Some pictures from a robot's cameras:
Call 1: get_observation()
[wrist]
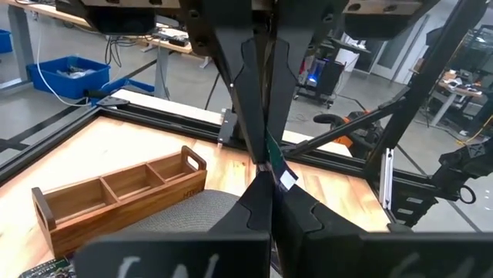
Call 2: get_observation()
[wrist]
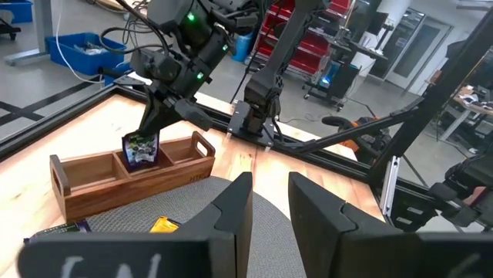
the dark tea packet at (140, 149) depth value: 40.8 centimetres
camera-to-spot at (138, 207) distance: 39.0 centimetres
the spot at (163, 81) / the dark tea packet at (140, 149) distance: 12.2 centimetres
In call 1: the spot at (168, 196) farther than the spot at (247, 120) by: 31.4 centimetres
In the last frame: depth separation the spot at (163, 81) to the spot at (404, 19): 413.2 centimetres
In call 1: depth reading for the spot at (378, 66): 507.1 centimetres
